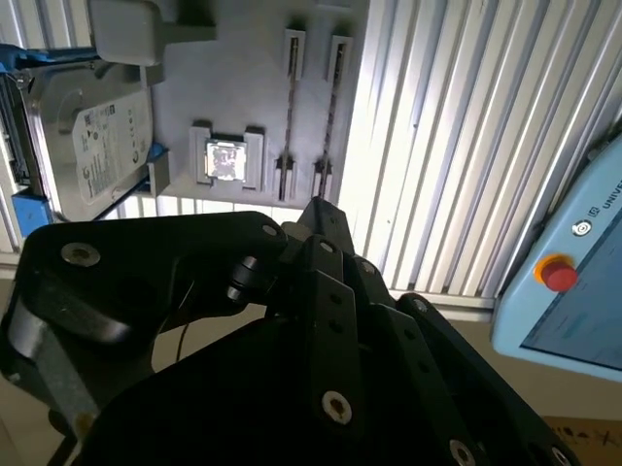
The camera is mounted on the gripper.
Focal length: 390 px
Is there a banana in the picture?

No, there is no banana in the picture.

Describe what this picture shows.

A black robot gripper reaches over a ridged metal work surface holding a grey fixture with slots and computer parts, with a light blue control panel off to one side.

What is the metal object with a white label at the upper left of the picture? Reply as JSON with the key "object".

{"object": "hard drive"}

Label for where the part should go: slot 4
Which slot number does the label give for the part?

Slot 4

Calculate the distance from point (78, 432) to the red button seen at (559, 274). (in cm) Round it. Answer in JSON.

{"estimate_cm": 41}

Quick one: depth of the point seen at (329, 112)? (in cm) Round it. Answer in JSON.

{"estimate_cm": 33}

